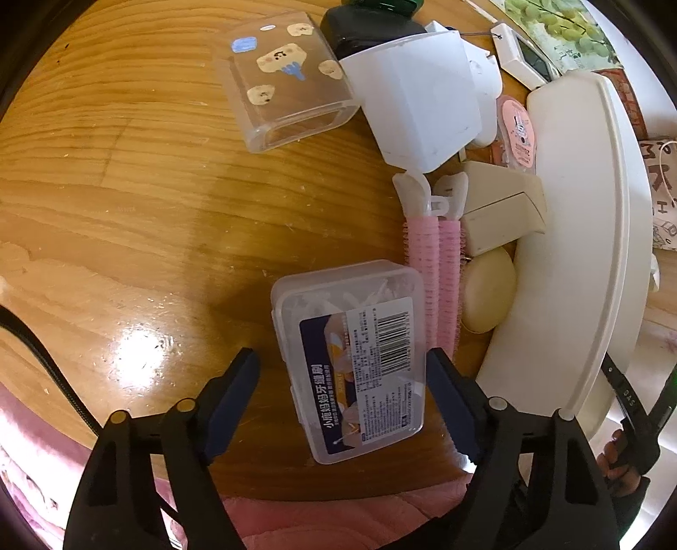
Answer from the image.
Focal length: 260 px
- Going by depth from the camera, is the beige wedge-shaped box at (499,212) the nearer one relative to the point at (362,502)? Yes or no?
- Yes.
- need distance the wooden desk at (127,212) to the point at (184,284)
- Approximately 0.047 meters.
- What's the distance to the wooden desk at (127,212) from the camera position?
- Approximately 0.089 meters.
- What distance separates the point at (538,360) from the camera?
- Approximately 0.105 meters.
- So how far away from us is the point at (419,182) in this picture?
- Approximately 0.096 meters.
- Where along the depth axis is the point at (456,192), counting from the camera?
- Approximately 0.104 meters.
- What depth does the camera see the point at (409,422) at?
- Approximately 0.111 meters.
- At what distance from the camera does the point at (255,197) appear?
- Approximately 0.105 meters.
